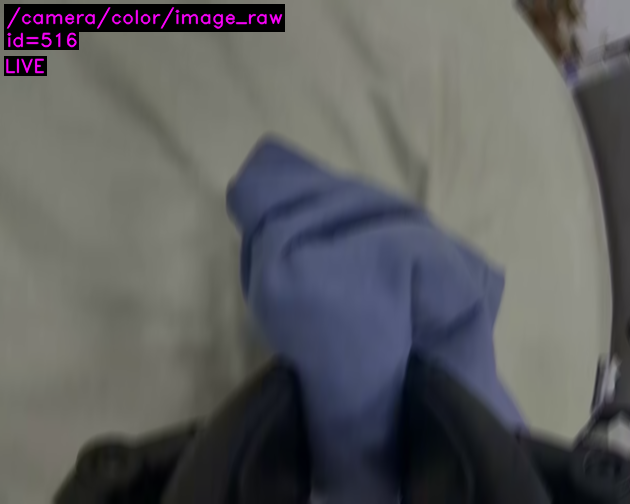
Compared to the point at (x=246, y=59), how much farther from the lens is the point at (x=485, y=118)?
5.9 inches
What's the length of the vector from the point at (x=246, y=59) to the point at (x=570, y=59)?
253.4 inches
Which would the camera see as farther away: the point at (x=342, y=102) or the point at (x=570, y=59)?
The point at (x=570, y=59)
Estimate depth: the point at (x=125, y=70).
5.3 inches
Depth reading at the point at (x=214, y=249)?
6.2 inches
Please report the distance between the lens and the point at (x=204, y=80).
6.3 inches
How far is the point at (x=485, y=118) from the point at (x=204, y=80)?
13.8 inches
